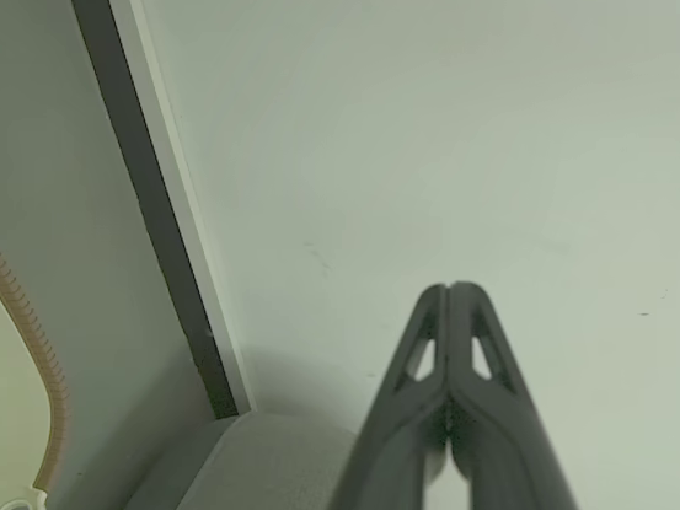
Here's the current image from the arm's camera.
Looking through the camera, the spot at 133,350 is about 764 mm away.
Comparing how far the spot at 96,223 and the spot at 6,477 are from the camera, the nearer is the spot at 6,477.
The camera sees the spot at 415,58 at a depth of 551 mm.
